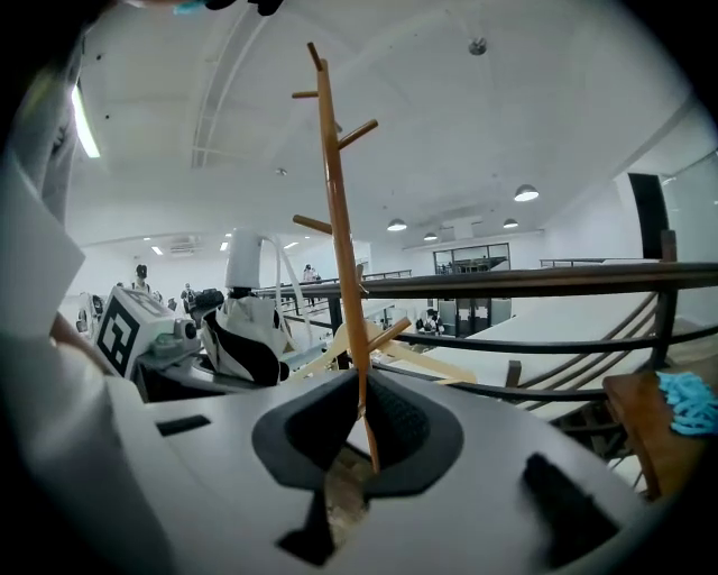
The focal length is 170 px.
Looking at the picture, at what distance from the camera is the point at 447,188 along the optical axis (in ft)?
12.368

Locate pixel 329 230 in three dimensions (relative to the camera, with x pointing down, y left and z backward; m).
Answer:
(-0.102, 0.057, -0.294)

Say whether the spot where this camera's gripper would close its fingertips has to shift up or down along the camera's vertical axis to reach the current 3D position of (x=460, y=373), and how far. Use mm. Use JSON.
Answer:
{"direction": "down", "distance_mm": 112}

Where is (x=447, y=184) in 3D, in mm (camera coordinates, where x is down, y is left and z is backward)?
(-2579, -2166, -3625)

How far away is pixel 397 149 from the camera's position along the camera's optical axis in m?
2.668

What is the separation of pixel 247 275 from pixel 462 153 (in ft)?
13.634

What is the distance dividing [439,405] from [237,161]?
391.1cm

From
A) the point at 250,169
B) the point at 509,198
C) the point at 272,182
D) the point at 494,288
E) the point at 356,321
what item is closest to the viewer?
the point at 356,321

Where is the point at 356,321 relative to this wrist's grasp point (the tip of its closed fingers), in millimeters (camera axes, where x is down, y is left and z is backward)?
(5, 1, -175)

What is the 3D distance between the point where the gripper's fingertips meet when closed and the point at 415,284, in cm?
51.0

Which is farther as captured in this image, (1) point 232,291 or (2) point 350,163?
(2) point 350,163

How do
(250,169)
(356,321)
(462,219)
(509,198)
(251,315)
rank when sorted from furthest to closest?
(462,219), (509,198), (250,169), (356,321), (251,315)

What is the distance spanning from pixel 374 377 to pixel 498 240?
7205 mm

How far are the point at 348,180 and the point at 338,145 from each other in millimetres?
3889

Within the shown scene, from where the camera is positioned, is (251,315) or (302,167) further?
(302,167)

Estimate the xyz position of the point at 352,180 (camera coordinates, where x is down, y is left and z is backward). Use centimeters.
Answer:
(-245.8, 18.3, -352.1)

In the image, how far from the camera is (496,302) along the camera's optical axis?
5.381 m

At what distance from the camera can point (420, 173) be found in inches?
130.79

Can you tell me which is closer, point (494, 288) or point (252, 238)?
point (252, 238)

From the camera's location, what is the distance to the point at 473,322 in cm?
606.4

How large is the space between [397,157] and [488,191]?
283.8 cm

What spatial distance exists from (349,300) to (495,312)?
726.8 centimetres

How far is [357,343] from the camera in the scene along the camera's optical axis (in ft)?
0.929

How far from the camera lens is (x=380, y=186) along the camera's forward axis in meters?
3.810

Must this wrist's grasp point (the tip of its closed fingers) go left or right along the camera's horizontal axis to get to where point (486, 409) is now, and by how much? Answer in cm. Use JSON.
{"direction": "right", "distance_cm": 5.8}

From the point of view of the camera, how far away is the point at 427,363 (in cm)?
28.9

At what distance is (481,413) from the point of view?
4.9 centimetres
